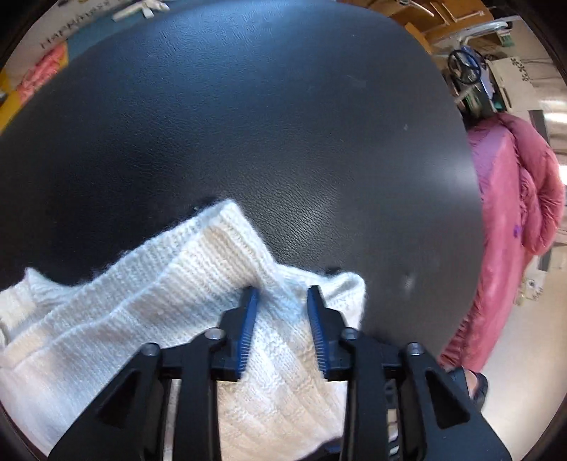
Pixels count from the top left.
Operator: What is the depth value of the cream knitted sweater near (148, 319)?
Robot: roughly 11.0 centimetres
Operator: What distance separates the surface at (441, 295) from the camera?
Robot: roughly 22.9 centimetres
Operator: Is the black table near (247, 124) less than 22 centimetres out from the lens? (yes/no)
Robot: yes
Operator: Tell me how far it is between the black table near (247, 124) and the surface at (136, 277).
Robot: roughly 11.9 centimetres
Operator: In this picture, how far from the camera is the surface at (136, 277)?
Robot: roughly 10.9 centimetres
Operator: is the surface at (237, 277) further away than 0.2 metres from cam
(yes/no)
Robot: no
